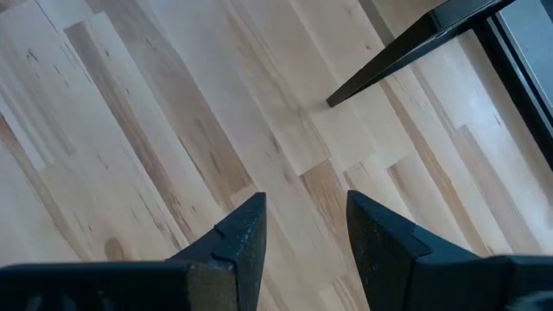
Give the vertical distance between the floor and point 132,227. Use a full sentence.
Point 132,227 is 0.0 centimeters above the floor.
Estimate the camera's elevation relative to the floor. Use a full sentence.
The lens's height over the floor is 29.8 centimeters.
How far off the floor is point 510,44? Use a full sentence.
Measured up from the floor, point 510,44 is at 1.6 centimeters.
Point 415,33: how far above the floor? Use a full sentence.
Measured up from the floor, point 415,33 is at 16.8 centimeters.
